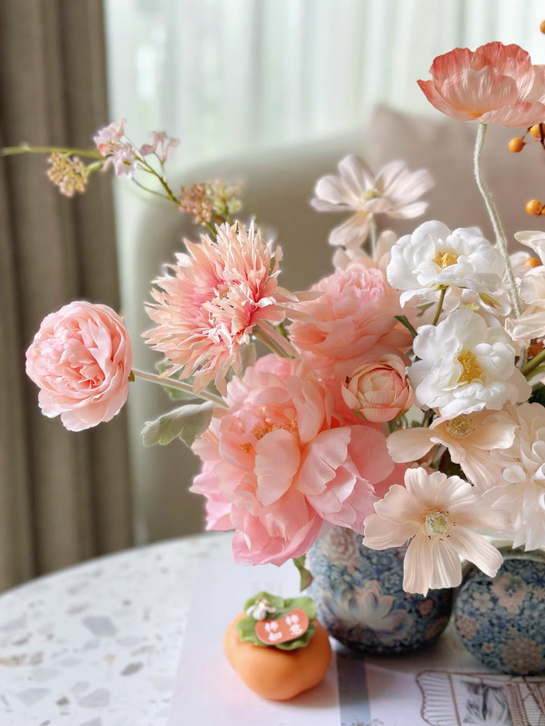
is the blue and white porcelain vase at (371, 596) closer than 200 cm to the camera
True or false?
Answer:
true
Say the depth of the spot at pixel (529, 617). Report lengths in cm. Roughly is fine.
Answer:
approximately 85 cm
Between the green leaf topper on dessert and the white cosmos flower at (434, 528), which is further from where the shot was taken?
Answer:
the green leaf topper on dessert
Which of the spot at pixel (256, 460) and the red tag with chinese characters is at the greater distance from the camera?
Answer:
the red tag with chinese characters
